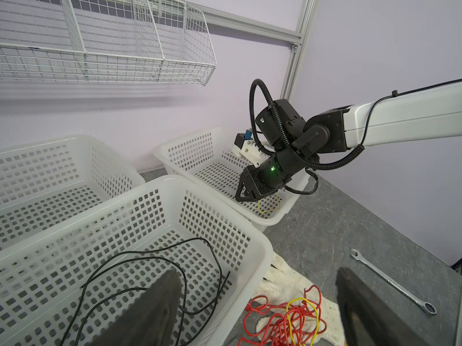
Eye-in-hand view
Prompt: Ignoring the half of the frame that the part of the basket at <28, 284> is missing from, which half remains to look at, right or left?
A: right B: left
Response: B: left

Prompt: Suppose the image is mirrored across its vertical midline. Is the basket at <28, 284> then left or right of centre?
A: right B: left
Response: A: right

